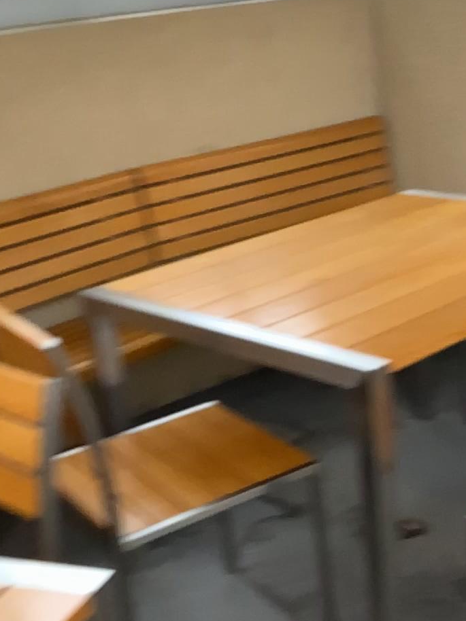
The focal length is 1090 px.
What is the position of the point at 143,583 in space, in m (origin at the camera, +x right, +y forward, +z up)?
(-0.22, 2.66, -0.66)

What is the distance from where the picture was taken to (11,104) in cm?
326

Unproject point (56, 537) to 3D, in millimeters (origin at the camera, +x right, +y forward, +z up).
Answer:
(-365, 2307, -473)

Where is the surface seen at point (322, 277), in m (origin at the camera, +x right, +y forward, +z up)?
(0.20, 2.45, 0.07)

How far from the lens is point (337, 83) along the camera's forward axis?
4.06m

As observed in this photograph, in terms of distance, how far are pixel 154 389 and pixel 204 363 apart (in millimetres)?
233

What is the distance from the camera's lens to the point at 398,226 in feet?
9.24

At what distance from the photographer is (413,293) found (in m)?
2.28

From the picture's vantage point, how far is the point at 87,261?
341 cm

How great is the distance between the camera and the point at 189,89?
12.1 ft

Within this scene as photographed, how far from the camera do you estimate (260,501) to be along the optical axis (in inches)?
120

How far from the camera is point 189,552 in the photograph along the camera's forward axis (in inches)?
111

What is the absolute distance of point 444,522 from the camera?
2.81m
